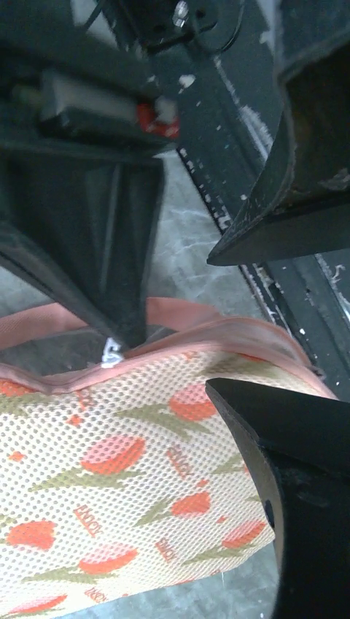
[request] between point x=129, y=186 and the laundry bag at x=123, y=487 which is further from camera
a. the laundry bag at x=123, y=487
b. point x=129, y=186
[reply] a
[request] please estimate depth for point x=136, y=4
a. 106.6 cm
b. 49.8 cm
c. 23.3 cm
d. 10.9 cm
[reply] c
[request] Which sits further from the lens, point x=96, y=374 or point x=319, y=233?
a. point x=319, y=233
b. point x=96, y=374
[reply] b
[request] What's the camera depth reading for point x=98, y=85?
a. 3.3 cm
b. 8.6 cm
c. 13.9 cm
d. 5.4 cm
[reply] b
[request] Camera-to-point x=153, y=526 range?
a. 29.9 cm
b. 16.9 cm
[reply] b
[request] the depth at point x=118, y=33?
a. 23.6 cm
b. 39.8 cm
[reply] a
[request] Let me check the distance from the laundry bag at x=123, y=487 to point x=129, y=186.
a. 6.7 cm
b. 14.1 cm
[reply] b
